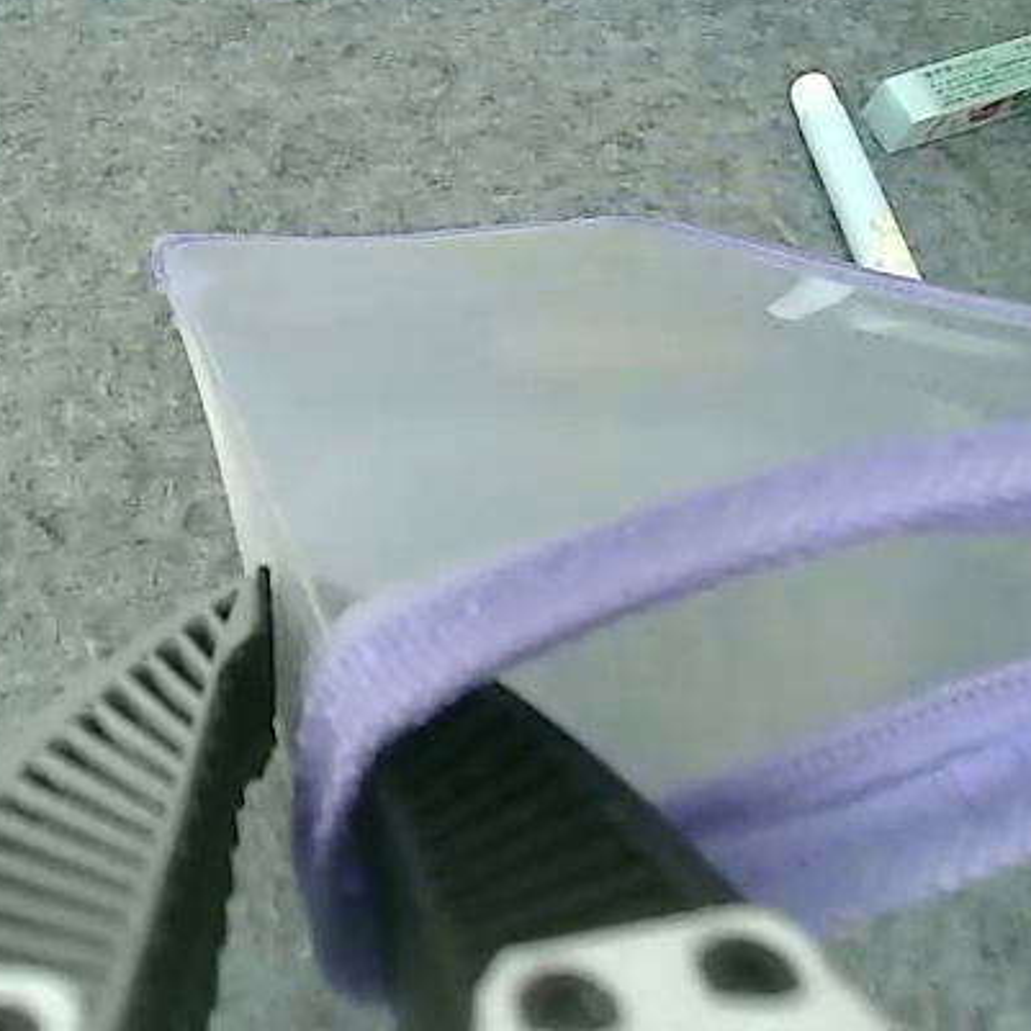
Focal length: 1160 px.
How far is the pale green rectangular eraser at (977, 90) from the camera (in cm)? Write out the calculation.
Actual size ~ 1.9 cm
Edge pixels: (967, 55), (987, 122)
Size in the image = sqrt((987 - 967)**2 + (122 - 55)**2) = 70 px
Depth = focal length * actual size / size in the image = 1160 * 1.9 / 70 = 31.5 cm
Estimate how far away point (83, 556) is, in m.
0.265
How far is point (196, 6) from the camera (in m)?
0.346
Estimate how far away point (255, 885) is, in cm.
23.3
